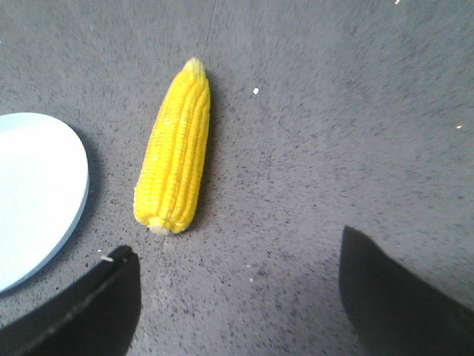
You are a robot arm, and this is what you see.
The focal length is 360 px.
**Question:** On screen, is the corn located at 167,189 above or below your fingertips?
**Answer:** Above

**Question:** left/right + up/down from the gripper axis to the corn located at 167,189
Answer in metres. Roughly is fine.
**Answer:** Left 0.06 m / down 0.04 m

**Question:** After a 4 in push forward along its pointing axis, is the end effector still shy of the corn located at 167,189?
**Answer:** Yes

